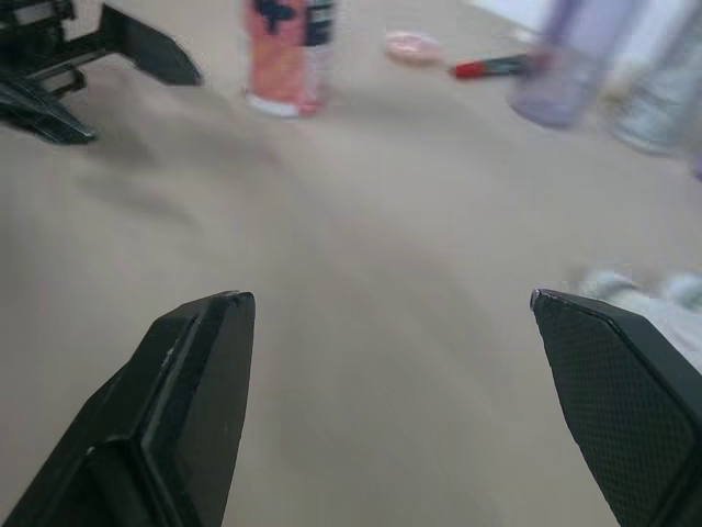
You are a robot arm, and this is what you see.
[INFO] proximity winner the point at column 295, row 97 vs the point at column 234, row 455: point at column 234, row 455
